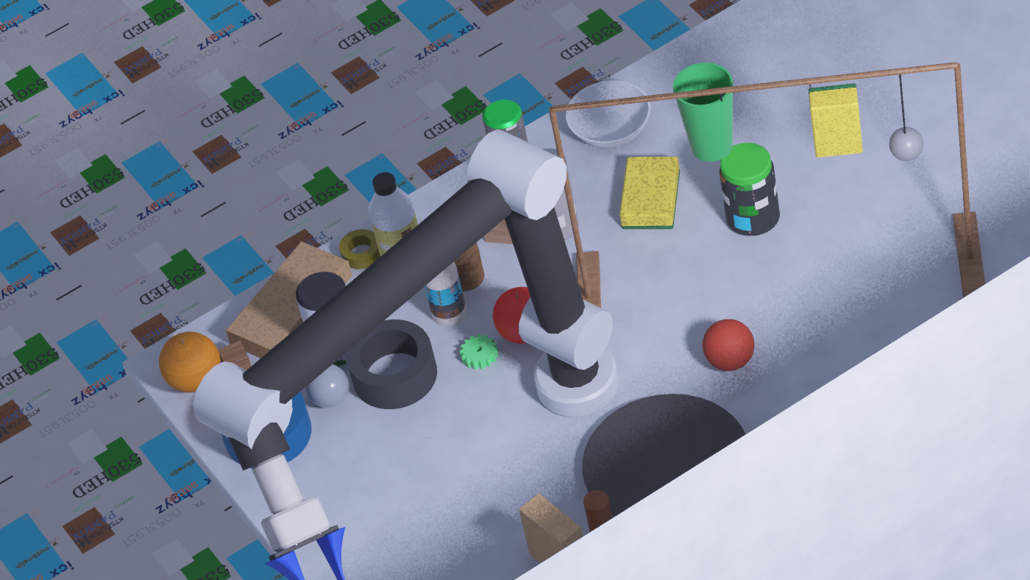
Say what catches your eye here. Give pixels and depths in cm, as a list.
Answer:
- sponge (835, 120): 422.9 cm

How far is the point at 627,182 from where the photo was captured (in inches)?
182.14

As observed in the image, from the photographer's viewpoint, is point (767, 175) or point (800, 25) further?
point (800, 25)

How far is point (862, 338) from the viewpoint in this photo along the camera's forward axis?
4.432 metres

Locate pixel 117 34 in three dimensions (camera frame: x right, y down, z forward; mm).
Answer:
(-721, -462, 6266)

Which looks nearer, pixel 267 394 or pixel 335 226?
pixel 267 394

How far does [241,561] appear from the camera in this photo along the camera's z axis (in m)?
5.446

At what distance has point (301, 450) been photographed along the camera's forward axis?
14.569 ft

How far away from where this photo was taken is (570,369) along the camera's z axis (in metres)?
4.375

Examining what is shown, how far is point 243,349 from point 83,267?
143.3cm

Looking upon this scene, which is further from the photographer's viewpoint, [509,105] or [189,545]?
[189,545]

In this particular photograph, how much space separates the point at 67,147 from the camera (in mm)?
6097

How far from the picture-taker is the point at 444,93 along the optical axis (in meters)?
6.051

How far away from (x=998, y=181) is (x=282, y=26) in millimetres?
1986

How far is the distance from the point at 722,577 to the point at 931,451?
12.08 inches

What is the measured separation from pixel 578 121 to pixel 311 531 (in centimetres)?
86.2

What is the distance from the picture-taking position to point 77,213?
599.0 centimetres

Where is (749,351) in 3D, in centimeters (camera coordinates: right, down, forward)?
(29.8, 7.8, 439.3)
